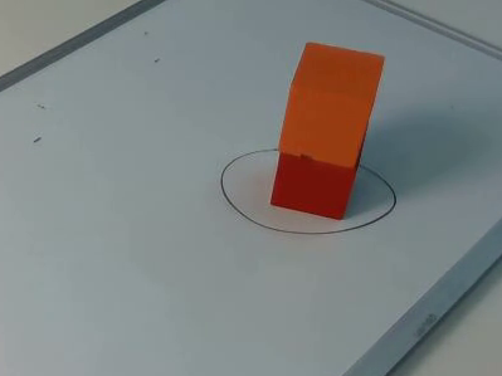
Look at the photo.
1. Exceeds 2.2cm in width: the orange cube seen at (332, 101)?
Yes.
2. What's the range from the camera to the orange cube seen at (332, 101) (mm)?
About 461mm.
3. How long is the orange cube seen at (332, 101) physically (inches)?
About 4.3in.
